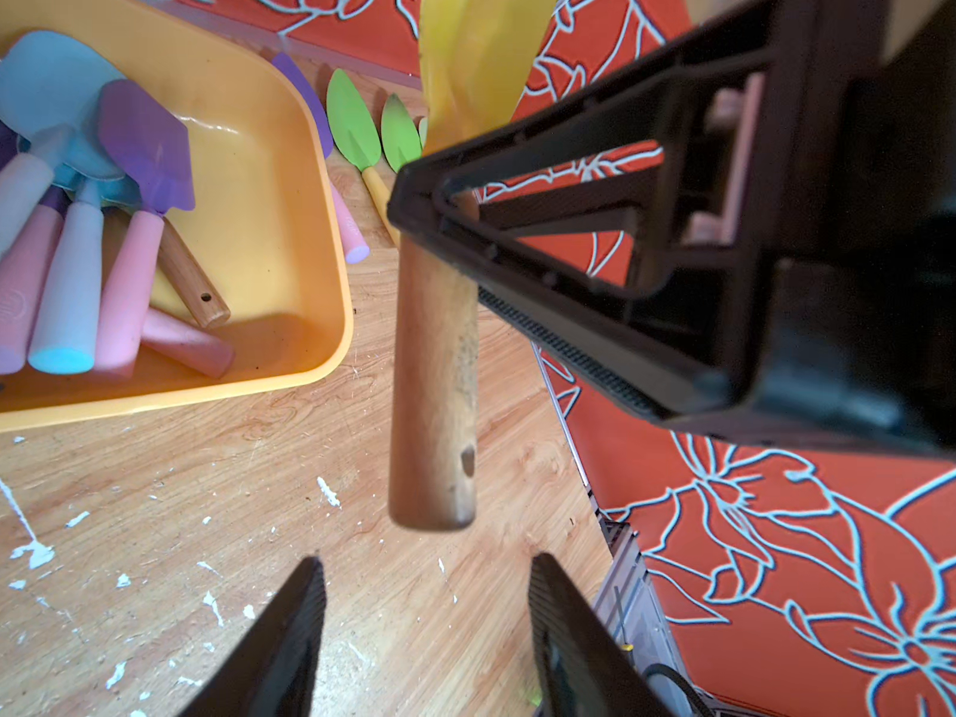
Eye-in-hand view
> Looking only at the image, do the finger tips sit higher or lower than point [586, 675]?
higher
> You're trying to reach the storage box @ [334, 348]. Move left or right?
left
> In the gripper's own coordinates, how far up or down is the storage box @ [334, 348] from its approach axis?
down 1.7 inches
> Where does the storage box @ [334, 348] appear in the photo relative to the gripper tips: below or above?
above
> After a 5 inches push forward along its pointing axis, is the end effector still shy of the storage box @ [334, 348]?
yep
